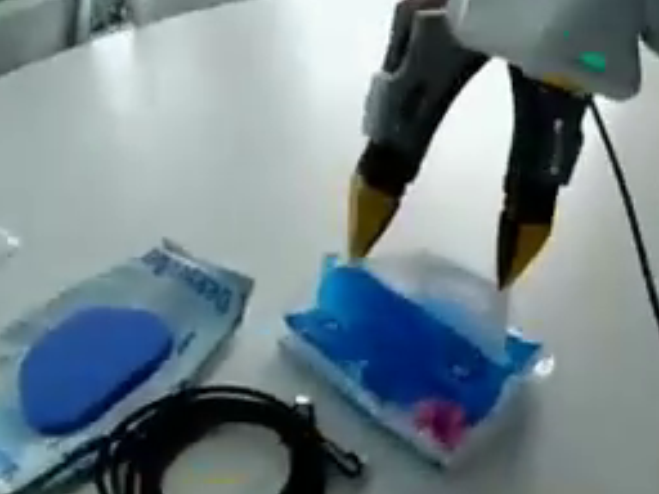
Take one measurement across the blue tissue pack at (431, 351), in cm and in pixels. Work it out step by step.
Actual span ≈ 14.1 cm
Edge pixels: (323, 272), (508, 408)
Span in pixels = sqrt((508 - 323)^2 + (408 - 272)^2) = 230 px
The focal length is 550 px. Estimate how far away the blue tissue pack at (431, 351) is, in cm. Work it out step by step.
Distance = focal length * actual span / span in pixels = 550 * 14.1 / 230 = 33.7 cm
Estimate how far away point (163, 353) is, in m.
0.318
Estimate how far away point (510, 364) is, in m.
0.302
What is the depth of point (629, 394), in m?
0.308
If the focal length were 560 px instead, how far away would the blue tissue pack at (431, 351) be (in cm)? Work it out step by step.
Distance = focal length * actual span / span in pixels = 560 * 14.1 / 230 = 34.3 cm
